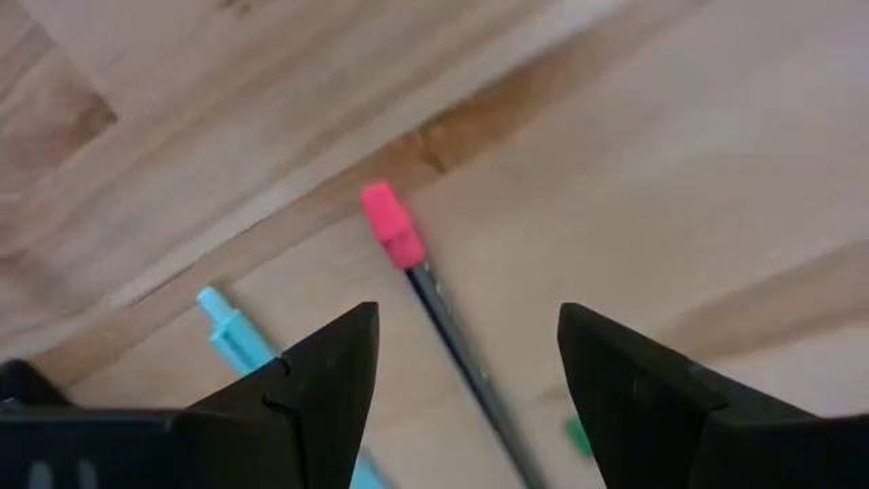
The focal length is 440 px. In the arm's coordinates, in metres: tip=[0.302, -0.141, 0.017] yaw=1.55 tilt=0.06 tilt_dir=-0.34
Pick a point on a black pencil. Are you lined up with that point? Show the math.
Black pencil: at (441, 319)
Going straight down, the gripper lands at: (471, 266)
Gap right in the image ≈ -0.010 m
Gap up in the image ≈ -0.018 m
Image right, in the arm's axes = (cos(yaw), sin(yaw)) = (cos(1.55), sin(1.55)) = (0.021, 1.000)
Image up, in the arm's axes = (-sin(yaw), cos(yaw)) = (-1.000, 0.021)
Move = gap right × image right + gap up × image up = -0.010 × (0.021, 1.000) + (-0.018) × (-1.000, 0.021) = (0.018, -0.010) m
Target = tip + move = (0.302, -0.141) + (0.018, -0.010) = (0.320, -0.151) m
Distance to move = √(0.018² + (-0.010)²) = 0.021 m
Lined up (within 0.02 m)? 0.021 ≥ 0.02, so no
